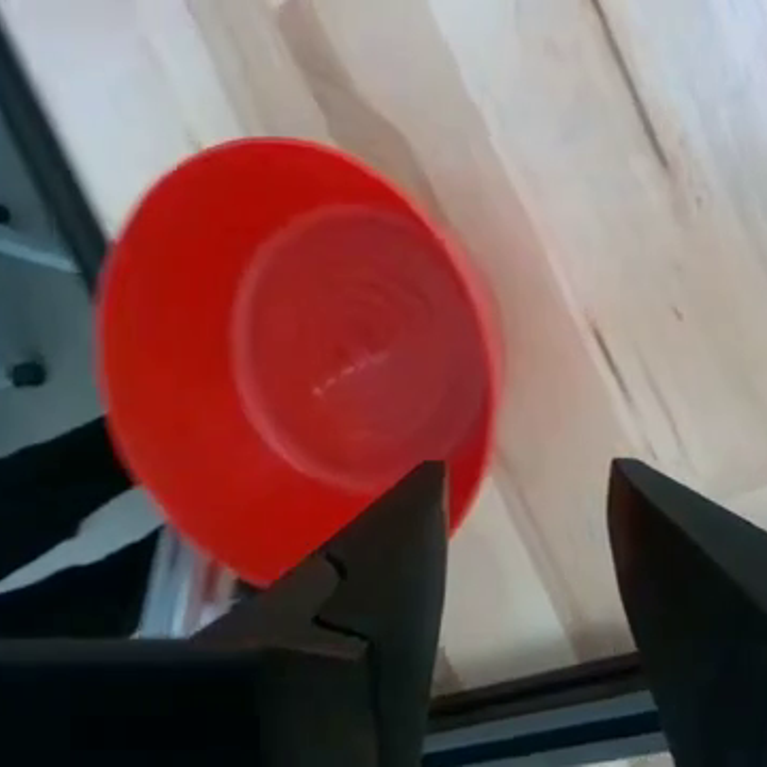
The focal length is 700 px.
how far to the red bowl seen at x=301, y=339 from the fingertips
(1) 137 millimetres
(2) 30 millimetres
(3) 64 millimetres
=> (1) 137 millimetres
